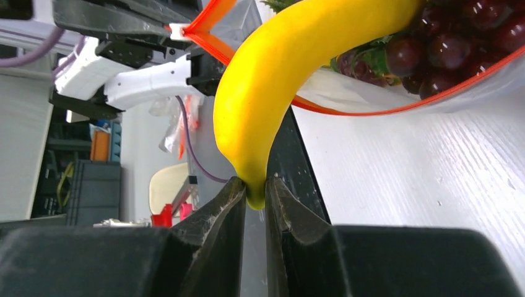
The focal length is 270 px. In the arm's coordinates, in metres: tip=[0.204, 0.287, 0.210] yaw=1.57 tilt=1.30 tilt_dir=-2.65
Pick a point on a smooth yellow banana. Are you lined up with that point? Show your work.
Smooth yellow banana: pixel (319, 28)
Spot straight below the gripper: (440, 183)
Offset right in the picture ~ 0.047 m (measured parallel to the ground, though from here the point appears left of the landing spot)
Offset up in the picture ~ 0.069 m
Picture right, in the arm's axes = (cos(yaw), sin(yaw)) = (cos(1.57), sin(1.57)) = (0.001, 1.000)
Picture up, in the arm's axes = (-sin(yaw), cos(yaw)) = (-1.000, 0.001)
Move = offset right * picture right + offset up * picture up = 0.047 * (0.001, 1.000) + 0.069 * (-1.000, 0.001) = (-0.069, 0.047) m
New position = tip + move = (0.204, 0.287) + (-0.069, 0.047) = (0.135, 0.334) m
Distance to move = sqrt((-0.069)**2 + 0.047**2) = 0.083 m
Lined up (within 0.02 m)? 0.083 >= 0.02, so no
